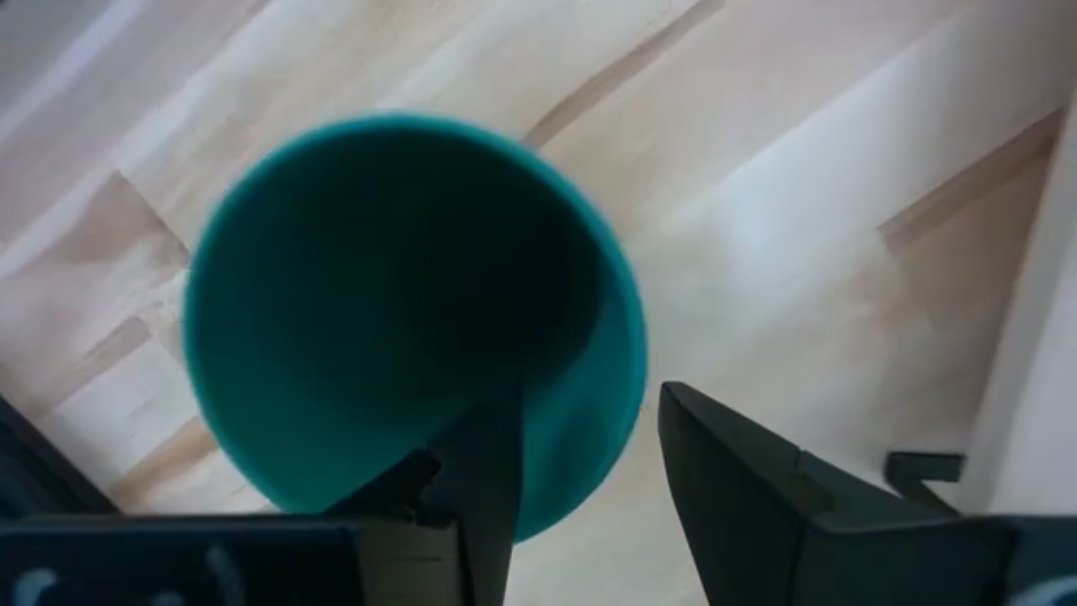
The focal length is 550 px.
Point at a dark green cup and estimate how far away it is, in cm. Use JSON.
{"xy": [404, 320], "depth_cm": 17.8}
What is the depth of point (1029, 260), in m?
0.150
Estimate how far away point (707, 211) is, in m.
0.189
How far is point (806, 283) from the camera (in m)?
0.194
